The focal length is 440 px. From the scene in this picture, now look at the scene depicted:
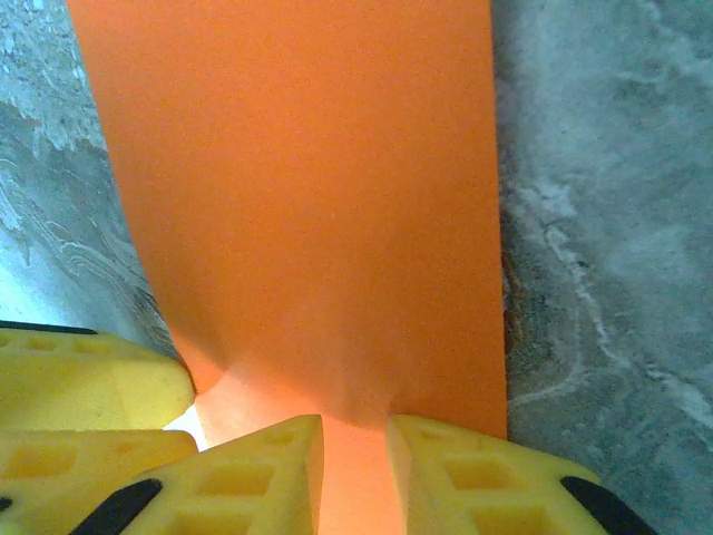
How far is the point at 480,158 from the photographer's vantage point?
62 mm

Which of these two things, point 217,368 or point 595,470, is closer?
point 595,470

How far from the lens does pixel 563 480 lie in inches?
2.44

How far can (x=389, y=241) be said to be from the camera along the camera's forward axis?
7.5 cm

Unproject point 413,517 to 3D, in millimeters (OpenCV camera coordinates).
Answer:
(10, 43, 75)

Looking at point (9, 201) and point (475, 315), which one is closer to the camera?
point (475, 315)

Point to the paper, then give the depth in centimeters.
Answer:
[301, 201], 8.3 centimeters

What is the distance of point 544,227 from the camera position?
2.39 inches

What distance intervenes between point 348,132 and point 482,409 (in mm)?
54

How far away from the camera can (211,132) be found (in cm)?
8.9

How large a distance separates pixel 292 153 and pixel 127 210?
0.06 m

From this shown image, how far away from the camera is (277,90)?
7.6 cm

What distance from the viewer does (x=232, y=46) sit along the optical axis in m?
0.08

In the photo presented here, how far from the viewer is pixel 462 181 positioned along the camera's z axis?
6.4 cm

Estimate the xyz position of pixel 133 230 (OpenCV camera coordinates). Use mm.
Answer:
(-62, -10, 119)

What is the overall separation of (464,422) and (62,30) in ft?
0.41

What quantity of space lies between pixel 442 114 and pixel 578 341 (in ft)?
0.13
